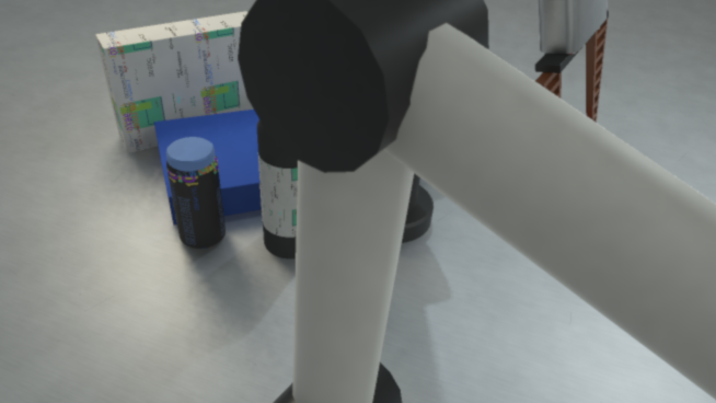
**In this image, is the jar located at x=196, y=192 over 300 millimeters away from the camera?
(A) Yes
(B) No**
A

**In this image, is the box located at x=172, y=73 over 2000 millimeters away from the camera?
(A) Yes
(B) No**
B

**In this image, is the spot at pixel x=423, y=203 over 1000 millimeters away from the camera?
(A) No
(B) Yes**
A

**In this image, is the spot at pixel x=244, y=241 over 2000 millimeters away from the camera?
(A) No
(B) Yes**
A

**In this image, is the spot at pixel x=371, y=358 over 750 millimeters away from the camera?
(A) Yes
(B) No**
B

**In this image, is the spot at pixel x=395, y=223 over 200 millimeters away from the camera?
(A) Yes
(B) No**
A

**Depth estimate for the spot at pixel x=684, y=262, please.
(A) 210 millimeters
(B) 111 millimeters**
A

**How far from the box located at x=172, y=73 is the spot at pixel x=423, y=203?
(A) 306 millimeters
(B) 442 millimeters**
B

